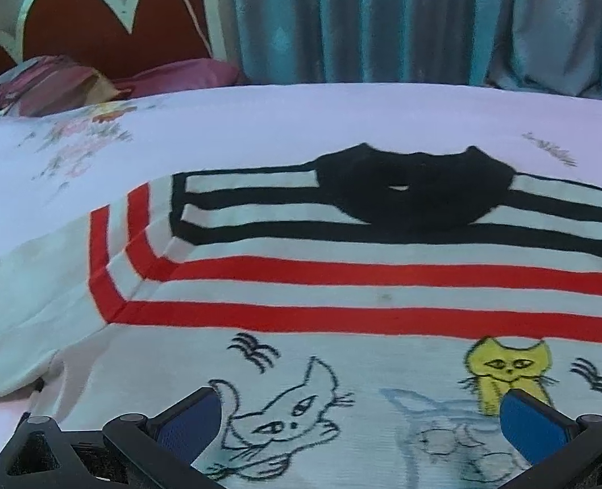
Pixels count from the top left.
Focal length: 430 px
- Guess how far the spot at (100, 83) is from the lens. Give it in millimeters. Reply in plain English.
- The z-distance from the camera to the spot at (100, 83) is 1387 mm.
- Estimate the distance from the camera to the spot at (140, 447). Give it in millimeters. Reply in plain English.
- From the lens, the spot at (140, 447) is about 81 mm away.
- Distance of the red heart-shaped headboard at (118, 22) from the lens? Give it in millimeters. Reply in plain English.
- The distance between the lens and the red heart-shaped headboard at (118, 22) is 1417 mm.
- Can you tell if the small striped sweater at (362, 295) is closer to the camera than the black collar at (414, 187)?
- yep
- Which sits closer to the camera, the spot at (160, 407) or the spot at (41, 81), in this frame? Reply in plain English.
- In this photo, of the spot at (160, 407) and the spot at (41, 81), the one closer to the camera is the spot at (160, 407).
